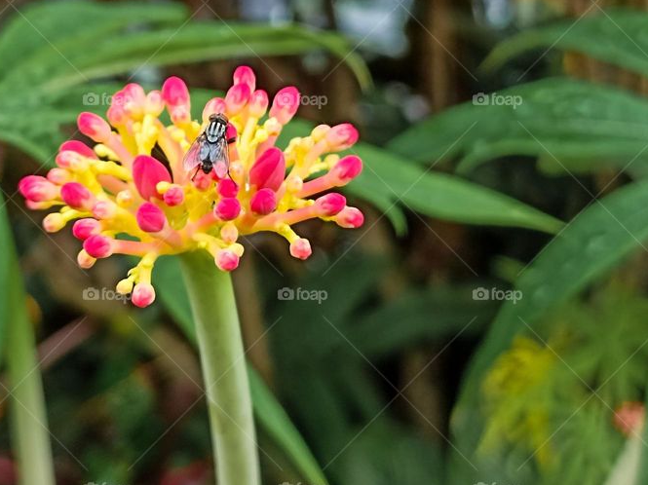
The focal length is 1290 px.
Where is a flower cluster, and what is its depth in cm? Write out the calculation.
Pixel: (195, 198)
Edge pixels: (25, 198), (359, 160)
Apparent size = √((359 - 25)² + (198 - 160)²) = 336 px
Real size ≈ 4.3 cm
Depth = focal length × real size / apparent size = 1290 × 4.3 / 336 = 16.5 cm
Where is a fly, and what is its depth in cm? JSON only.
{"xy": [209, 149], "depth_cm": 16.4}
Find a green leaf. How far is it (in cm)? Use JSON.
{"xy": [563, 128], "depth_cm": 23.2}
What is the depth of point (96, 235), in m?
0.158
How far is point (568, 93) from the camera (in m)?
0.237
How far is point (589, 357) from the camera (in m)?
0.253
